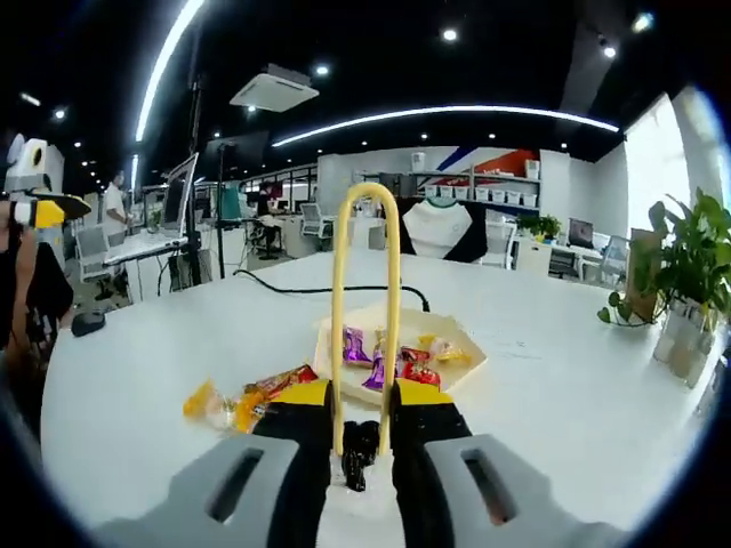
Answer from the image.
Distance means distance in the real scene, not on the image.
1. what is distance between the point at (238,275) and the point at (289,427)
roughly 0.670 m
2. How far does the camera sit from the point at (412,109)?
roughly 2.950 m
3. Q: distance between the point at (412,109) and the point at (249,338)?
roughly 3.775 m
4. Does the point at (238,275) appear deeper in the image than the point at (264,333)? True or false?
true
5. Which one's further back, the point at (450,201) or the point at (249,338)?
the point at (450,201)
